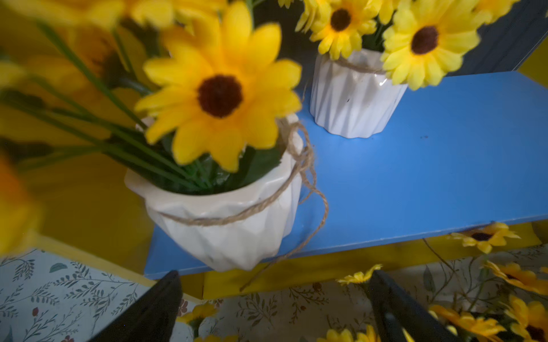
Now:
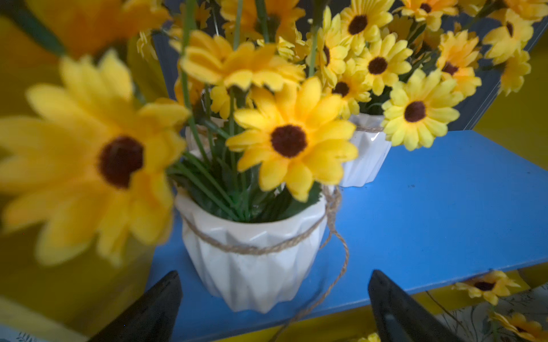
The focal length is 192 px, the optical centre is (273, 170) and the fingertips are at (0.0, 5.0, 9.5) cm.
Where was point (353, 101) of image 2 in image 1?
[355, 34]
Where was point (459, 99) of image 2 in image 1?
[483, 20]
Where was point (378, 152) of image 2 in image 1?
[388, 97]
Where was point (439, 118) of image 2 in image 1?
[454, 47]
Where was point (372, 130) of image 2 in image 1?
[382, 69]
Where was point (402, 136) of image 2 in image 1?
[405, 72]
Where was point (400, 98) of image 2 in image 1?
[405, 22]
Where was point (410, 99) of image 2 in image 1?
[419, 23]
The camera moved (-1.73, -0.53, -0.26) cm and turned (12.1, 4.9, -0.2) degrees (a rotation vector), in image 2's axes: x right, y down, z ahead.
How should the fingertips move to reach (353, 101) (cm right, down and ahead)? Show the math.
In image 1: (355, 34)
Lens distortion: small
Without the rotation = (355, 34) rotated by (-12.1, -4.9, 0.2) degrees = (329, 91)
Disparity in x = 329 − 353 = -24 px
Pixels from centre = 329 − 273 = 56 px
Depth = (focal length × move right − pixels from centre × move ahead) / disparity = (192 × (-1.73) − 56 × (-0.26)) / (-24) = (-332.16 − (-14.56)) / (-24) = -317.6 / (-24) = 13.2 cm
Right of the camera ≈ 5.5 cm
Down from the camera ≈ -4.4 cm
Offset = (right, down, depth) − fingertips = (5.5, -4.4, 13.2) − (0.0, 5.0, 9.5) = (5.5, -9.4, 3.7) cm
If I closed now, would that point be between the fingertips? no
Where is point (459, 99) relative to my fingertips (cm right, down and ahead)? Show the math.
In image 1: (483, 20)
Lens distortion: small
Without the rotation = (483, 20) rotated by (-12.1, -4.9, 0.2) degrees = (429, 86)
Disparity in x = 429 − 459 = -30 px
Pixels from centre = 429 − 273 = 156 px
Depth = (focal length × move right − pixels from centre × move ahead) / disparity = (192 × (-1.73) − 156 × (-0.26)) / (-30) = (-332.16 − (-40.56)) / (-30) = -291.6 / (-30) = 9.7 cm
Right of the camera ≈ 9.4 cm
Down from the camera ≈ -3.4 cm
Offset = (right, down, depth) − fingertips = (9.4, -3.4, 9.7) − (0.0, 5.0, 9.5) = (9.4, -8.4, 0.2) cm
If I closed now, would that point be between the fingertips? no
